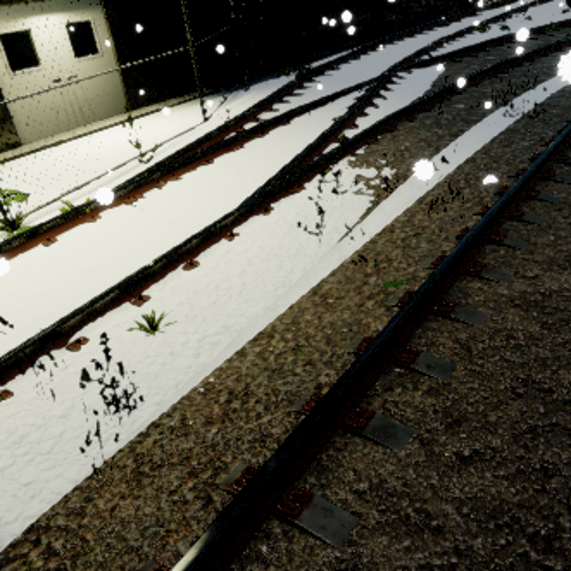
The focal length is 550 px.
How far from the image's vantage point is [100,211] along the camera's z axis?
725 cm

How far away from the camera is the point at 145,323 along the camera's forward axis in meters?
4.67

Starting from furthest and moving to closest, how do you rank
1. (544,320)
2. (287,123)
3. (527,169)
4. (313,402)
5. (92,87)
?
(92,87) > (287,123) > (527,169) > (544,320) > (313,402)

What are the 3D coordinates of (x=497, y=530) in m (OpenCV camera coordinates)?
(1.04, 1.20, 2.58)

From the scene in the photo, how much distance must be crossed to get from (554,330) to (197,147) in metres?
6.77

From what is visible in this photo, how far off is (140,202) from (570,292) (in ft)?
17.5

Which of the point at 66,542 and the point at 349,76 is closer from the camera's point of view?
the point at 66,542

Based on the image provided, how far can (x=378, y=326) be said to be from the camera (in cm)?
423

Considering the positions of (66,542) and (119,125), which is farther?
(119,125)

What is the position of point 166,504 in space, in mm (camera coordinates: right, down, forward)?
(-657, 1217, 2986)

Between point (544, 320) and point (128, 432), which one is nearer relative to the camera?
point (128, 432)

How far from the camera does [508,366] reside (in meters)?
3.66

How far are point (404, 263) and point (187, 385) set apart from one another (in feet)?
7.71

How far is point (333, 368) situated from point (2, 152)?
34.0 ft

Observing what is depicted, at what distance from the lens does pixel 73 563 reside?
276 centimetres

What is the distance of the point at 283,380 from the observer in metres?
3.85

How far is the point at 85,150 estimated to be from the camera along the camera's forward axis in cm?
1131

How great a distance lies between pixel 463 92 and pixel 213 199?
654 centimetres

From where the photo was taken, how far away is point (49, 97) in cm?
1234

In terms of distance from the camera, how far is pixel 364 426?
323cm

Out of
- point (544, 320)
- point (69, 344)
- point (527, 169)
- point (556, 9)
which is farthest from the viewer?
point (556, 9)

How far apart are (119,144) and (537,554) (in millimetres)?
10894

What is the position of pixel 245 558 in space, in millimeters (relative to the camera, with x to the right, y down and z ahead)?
(-194, 1335, 2604)
